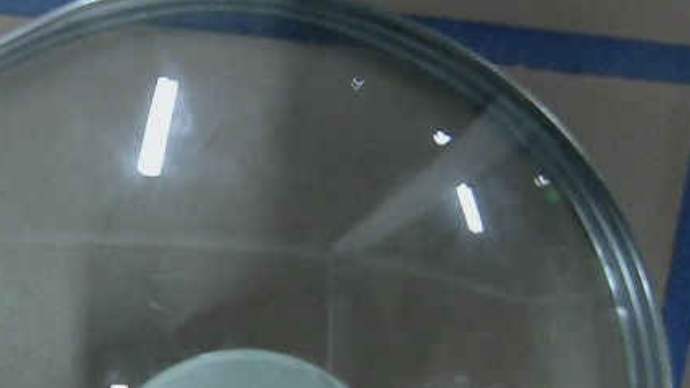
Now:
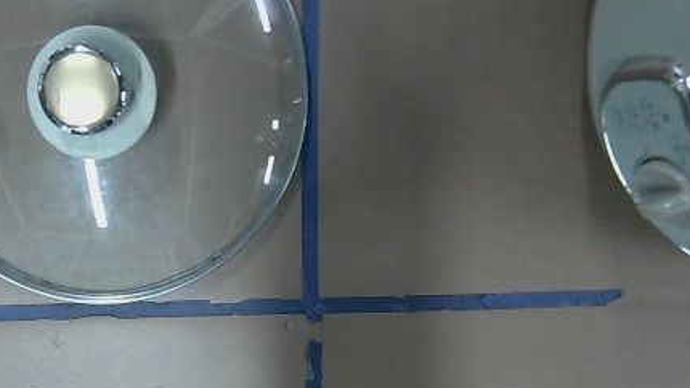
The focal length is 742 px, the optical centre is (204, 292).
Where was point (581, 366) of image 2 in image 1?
out of view
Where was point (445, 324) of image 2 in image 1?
out of view
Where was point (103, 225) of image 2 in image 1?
out of view
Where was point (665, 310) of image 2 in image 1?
out of view
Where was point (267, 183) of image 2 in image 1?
out of view
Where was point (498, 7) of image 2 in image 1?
out of view
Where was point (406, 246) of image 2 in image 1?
out of view
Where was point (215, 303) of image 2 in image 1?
out of view
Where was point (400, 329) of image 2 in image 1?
out of view
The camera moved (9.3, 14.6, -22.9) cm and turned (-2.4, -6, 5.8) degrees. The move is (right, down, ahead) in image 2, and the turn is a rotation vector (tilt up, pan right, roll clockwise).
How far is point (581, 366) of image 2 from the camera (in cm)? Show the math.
Match in image 1: out of view, so can't triangulate
Depth ≈ 45.4 cm
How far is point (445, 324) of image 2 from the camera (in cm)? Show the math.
Match in image 1: out of view, so can't triangulate
Depth ≈ 45.2 cm
